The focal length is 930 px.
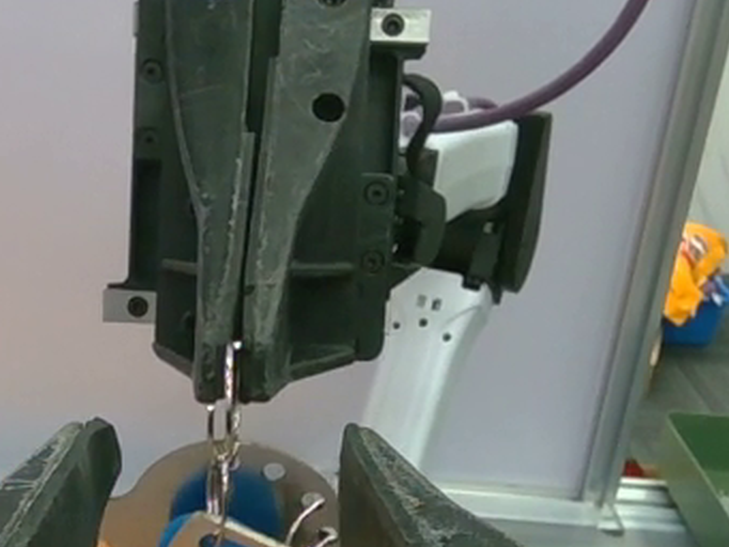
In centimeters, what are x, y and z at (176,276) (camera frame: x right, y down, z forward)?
(-4.9, 0.1, 23.3)

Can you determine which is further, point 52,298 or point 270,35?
point 52,298

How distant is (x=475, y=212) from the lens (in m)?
0.588

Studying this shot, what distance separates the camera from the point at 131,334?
0.872 meters

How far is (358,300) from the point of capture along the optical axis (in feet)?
0.816

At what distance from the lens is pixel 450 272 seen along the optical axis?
0.610 metres

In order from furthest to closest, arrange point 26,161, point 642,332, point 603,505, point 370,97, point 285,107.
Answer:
point 603,505, point 642,332, point 26,161, point 370,97, point 285,107

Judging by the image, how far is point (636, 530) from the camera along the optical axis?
2.975 ft

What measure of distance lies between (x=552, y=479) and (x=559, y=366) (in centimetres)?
12.6

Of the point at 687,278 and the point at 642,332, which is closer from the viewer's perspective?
the point at 642,332

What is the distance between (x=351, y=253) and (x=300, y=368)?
3.6 cm

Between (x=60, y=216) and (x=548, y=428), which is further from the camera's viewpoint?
(x=548, y=428)

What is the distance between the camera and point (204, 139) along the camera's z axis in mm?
211

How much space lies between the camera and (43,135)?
2.616 ft

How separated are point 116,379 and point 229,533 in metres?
0.762

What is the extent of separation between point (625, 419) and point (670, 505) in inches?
4.47

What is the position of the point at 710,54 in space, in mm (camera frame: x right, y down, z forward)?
(269, -172, 791)

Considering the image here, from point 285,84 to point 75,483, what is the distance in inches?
5.14

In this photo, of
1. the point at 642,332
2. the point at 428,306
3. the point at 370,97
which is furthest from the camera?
the point at 642,332

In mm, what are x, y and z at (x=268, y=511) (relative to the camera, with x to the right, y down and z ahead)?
(-18, 44, 168)

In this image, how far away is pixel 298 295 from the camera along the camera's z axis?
239 millimetres

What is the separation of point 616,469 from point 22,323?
59.2 centimetres

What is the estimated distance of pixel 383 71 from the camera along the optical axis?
10.26 inches
